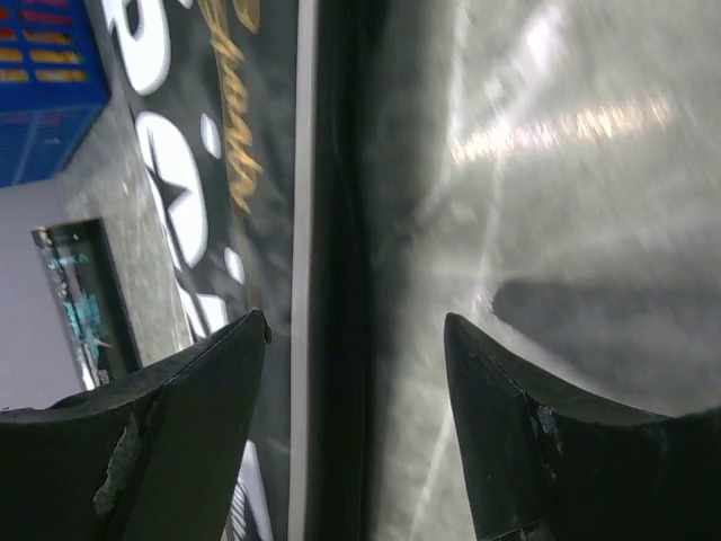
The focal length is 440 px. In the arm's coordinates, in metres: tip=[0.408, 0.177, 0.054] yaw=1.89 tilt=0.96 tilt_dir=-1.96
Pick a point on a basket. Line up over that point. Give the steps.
Basket: at (46, 90)
Spot straight below the gripper: (427, 295)
Offset right in the picture ≈ -0.346 m
Offset up in the picture ≈ 0.091 m
Picture right, in the arm's axes = (cos(yaw), sin(yaw)) = (cos(1.89), sin(1.89)) = (-0.314, 0.949)
Picture up, in the arm's axes = (-sin(yaw), cos(yaw)) = (-0.949, -0.314)
Move = offset right * picture right + offset up * picture up = -0.346 * (-0.314, 0.949) + 0.091 * (-0.949, -0.314) = (0.022, -0.357) m
Target = tip + move = (0.408, 0.177) + (0.022, -0.357) = (0.430, -0.180) m
Length of the move = sqrt(0.022^2 + (-0.357)^2) = 0.358 m
Lined up before moving (within 0.02 m)? 0.358 >= 0.02, so no
